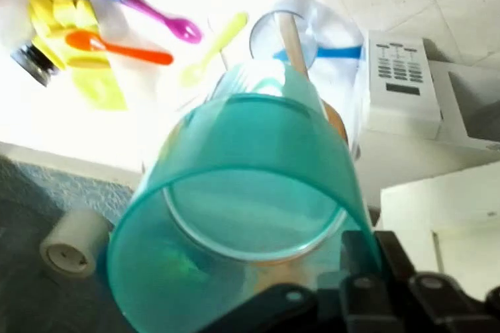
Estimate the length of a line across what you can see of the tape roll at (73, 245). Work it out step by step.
Real size ≈ 7.3 cm
Edges: (60, 274), (88, 209)
Size in the image = √((88 - 60)² + (274 - 209)²) = 71 px
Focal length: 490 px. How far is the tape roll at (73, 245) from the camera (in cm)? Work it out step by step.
Distance from the camera = focal length × real size / size in the image = 490 × 7.3 / 71 = 50.4 cm
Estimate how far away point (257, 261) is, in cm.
21.4
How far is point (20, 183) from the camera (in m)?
0.51
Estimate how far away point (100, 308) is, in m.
0.57
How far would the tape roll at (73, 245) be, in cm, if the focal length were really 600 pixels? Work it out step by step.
Distance from the camera = focal length × real size / size in the image = 600 × 7.3 / 71 = 61.7 cm
